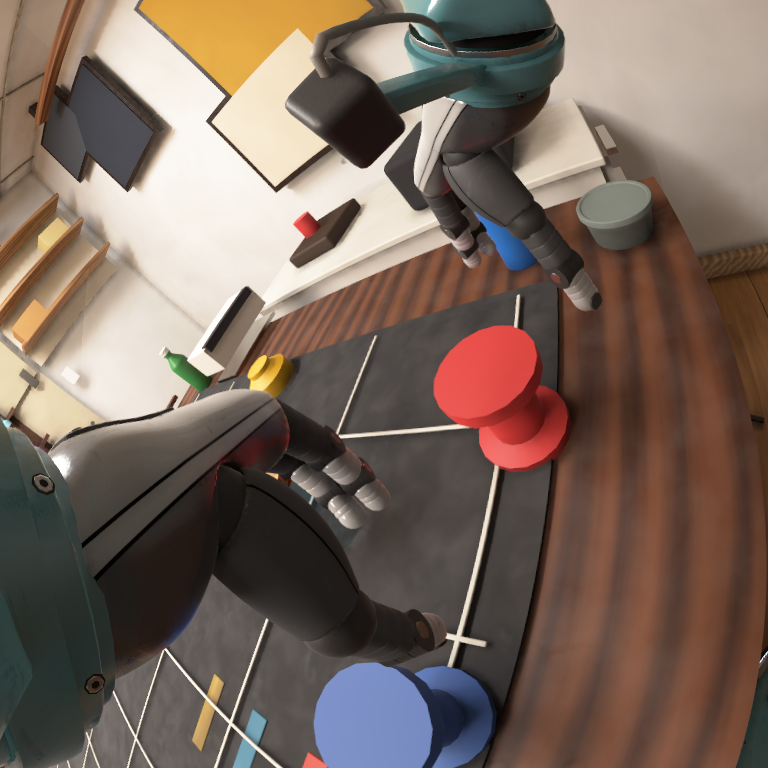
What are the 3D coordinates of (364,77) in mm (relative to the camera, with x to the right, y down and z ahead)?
(-4, -65, 64)

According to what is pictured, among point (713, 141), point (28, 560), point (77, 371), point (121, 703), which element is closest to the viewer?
point (28, 560)

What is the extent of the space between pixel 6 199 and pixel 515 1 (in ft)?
10.282

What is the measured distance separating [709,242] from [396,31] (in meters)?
1.346

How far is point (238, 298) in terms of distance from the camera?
967mm

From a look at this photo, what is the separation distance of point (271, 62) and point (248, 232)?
3.043 feet

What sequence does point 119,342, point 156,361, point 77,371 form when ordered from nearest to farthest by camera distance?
point 77,371
point 119,342
point 156,361

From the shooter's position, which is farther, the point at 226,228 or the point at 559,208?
the point at 226,228

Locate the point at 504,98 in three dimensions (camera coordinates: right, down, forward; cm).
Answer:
(4.6, -10.8, 11.4)

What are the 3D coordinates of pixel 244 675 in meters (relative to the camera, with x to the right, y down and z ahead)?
(-0.167, 0.349, 0.349)

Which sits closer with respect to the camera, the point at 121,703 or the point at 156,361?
the point at 121,703

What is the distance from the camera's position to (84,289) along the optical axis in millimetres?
1923

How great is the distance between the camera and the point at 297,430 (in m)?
0.145

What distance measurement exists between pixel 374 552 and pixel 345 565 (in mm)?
302

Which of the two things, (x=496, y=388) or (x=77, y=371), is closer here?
(x=496, y=388)

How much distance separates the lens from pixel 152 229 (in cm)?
189.5

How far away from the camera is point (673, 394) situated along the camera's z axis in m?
0.267

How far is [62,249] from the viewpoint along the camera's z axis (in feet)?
5.730

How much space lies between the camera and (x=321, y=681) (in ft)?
0.971

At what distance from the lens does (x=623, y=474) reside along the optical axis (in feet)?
0.860

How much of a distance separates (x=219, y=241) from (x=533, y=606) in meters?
2.124

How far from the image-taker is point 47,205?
1535 mm

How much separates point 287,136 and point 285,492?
4.904 feet
